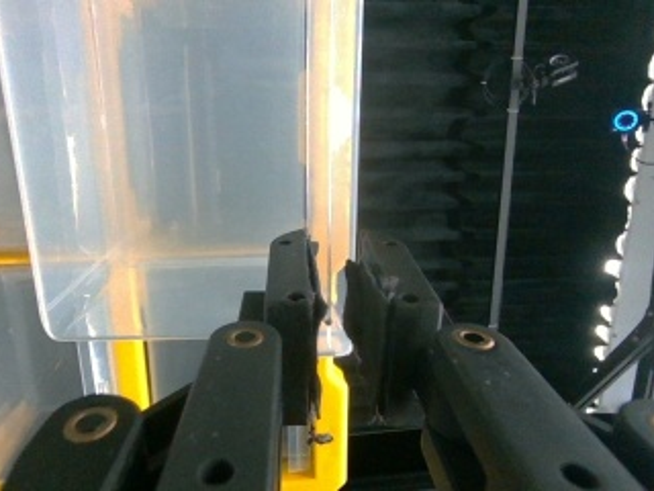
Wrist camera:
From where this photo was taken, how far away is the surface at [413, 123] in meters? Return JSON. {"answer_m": 2.23}
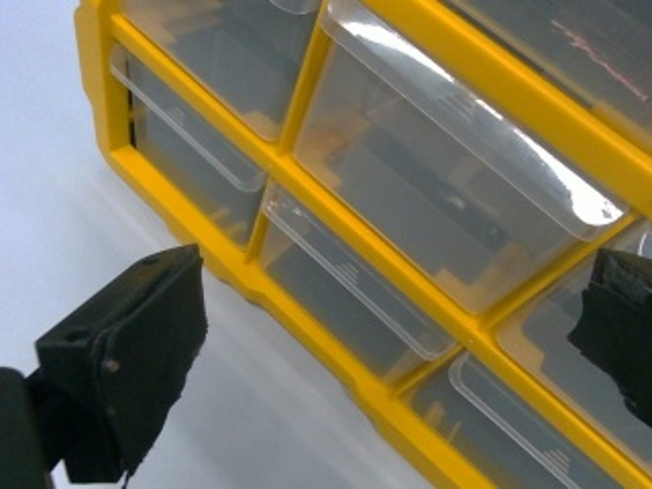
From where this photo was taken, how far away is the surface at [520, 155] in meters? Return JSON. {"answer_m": 0.13}
